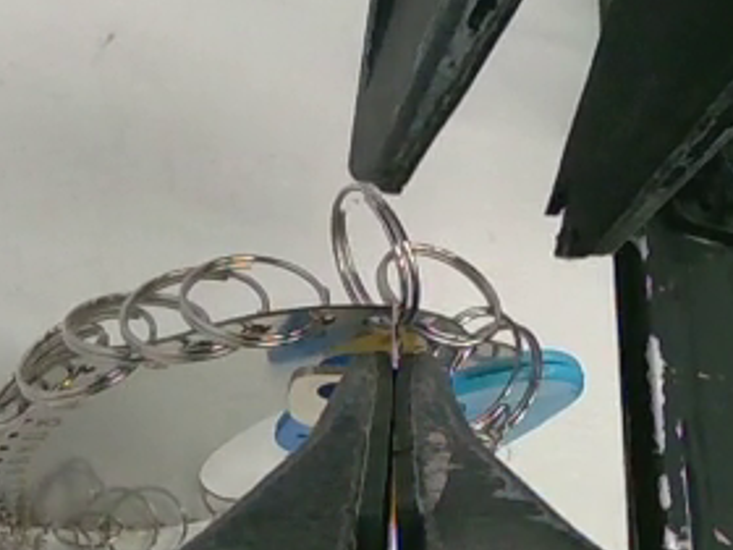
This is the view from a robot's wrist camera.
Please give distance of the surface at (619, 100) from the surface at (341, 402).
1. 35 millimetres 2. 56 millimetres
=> 2
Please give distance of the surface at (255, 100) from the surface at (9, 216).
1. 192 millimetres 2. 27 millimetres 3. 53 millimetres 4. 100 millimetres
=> 4
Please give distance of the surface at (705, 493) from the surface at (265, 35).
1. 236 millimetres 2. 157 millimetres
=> 1
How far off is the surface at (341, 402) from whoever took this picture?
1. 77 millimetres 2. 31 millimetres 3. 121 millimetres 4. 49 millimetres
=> 3
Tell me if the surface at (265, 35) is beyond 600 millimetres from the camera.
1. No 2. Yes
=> 1
